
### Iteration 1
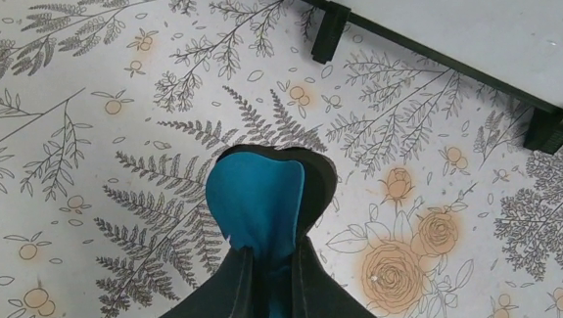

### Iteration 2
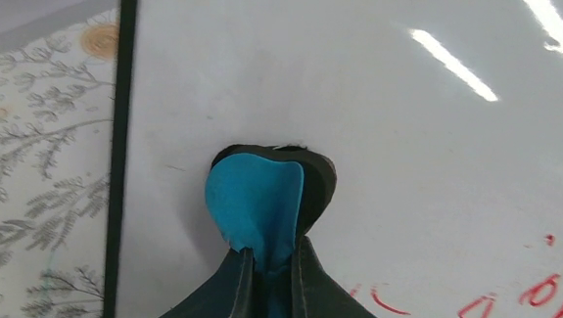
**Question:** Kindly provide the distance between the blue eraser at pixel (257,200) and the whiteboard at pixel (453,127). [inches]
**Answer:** 2.9in

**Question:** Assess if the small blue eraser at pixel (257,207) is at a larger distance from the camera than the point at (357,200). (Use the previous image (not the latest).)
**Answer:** no

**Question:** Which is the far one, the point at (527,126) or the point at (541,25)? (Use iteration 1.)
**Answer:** the point at (527,126)

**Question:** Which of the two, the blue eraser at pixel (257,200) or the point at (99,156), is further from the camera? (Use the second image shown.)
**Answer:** the point at (99,156)

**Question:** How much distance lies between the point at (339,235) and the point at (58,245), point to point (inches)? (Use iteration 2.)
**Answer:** 6.7in

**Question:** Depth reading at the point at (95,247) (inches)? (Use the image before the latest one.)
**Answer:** 8.5in

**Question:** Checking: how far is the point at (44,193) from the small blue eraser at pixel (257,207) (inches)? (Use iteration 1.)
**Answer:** 6.0in

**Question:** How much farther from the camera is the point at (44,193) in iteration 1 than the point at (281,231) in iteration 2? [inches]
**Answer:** 3.9in

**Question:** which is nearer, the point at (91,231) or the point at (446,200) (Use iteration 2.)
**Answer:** the point at (446,200)

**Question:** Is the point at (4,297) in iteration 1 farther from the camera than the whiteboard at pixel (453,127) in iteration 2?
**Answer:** yes

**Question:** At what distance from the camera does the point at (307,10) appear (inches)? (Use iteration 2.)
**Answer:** 5.1in

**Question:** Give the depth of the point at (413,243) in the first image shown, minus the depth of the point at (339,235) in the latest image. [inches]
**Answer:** 3.7in

